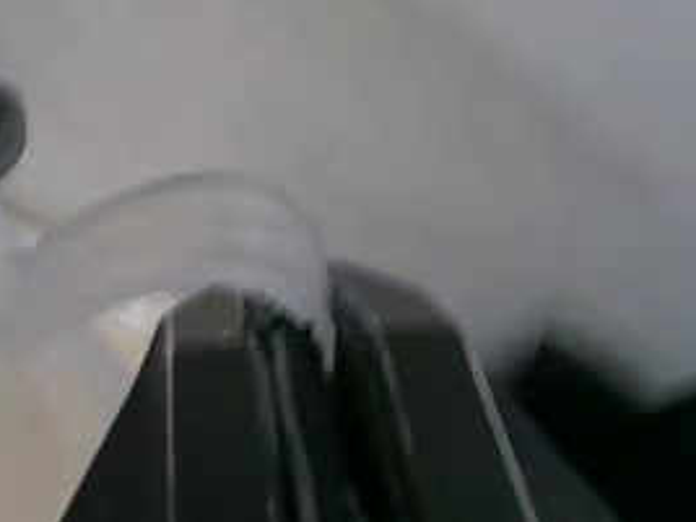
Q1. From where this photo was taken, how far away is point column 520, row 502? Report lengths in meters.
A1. 0.063 m or so.

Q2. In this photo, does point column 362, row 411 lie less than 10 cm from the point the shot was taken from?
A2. Yes

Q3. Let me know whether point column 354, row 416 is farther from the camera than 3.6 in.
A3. No

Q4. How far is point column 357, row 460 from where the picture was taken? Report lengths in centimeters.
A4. Close to 6.6 cm.

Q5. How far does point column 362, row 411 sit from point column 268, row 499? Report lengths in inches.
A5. Best guess: 0.4 in.

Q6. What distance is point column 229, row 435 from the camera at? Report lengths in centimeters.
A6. Roughly 6.4 cm from the viewpoint.

